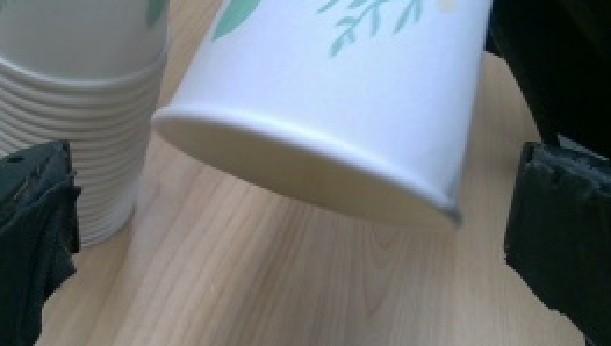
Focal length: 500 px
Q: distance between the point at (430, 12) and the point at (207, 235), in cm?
About 18.9 cm
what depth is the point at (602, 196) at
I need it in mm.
About 74 mm
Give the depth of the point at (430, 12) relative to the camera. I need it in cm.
About 9.4 cm
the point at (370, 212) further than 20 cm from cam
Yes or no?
No
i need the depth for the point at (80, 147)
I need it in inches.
About 6.9 in
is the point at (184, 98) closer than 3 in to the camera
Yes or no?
No
